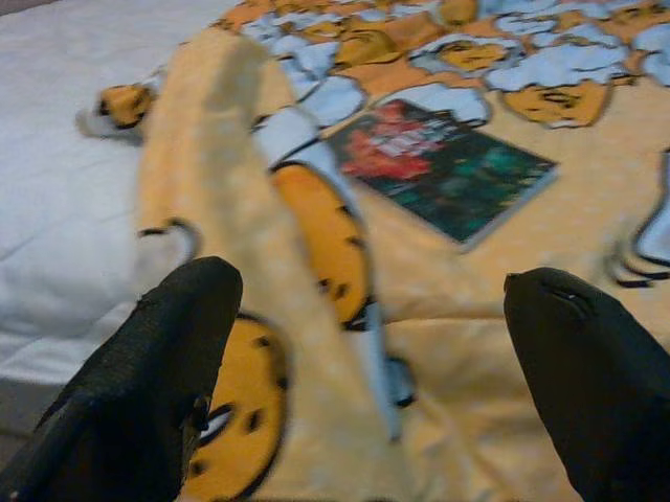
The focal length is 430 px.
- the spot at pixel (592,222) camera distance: 34.0 cm
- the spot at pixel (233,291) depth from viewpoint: 10.3 cm
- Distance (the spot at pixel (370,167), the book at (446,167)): 7.3 cm
